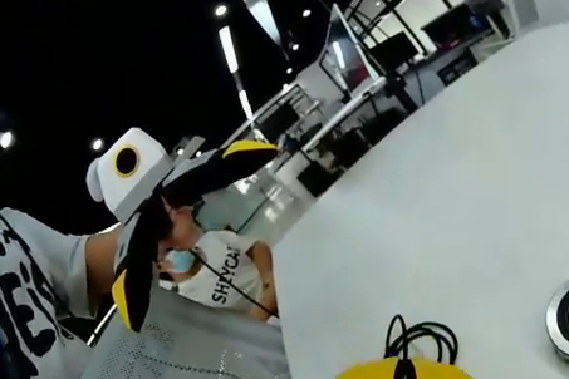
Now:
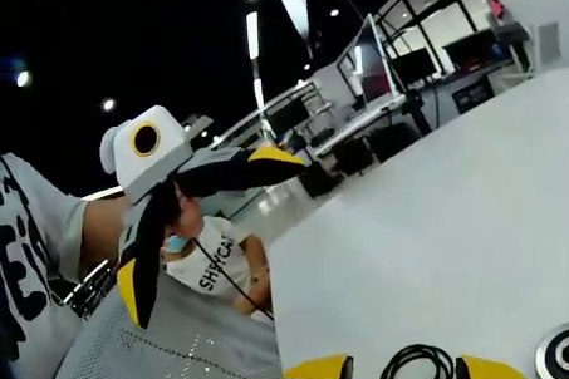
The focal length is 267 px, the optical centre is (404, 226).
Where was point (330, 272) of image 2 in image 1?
[330, 263]
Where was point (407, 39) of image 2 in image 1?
[384, 26]
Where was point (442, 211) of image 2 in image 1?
[435, 182]
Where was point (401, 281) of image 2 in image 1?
[399, 259]
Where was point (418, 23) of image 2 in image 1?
[393, 9]
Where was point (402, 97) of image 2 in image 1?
[382, 79]
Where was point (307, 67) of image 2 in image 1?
[289, 70]
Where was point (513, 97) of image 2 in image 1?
[495, 62]
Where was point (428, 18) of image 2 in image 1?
[402, 2]
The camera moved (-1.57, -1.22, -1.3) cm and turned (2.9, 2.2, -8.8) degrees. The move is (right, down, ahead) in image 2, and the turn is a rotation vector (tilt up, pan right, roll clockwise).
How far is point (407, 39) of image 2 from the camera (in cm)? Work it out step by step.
Match in image 1: (384, 26)
Lens distortion: too large to triangulate
Estimated depth: about 340.8 cm
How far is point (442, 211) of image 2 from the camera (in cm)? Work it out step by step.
Match in image 1: (435, 182)
Lens distortion: small
Corrected for the turn = (435, 182) rotated by (-2.9, -2.2, 8.8) degrees = (430, 200)
Parallax in x = 430 - 442 = -12 px
Pixels from centre = 430 - 404 = 26 px
Depth = (focal length * move right - pixels from centre * move ahead) / parallax = (267 * (-1.57) - 26 * (-1.3)) / (-12) = (-419.19 - (-33.8)) / (-12) = -385.39 / (-12) = 32.1 cm
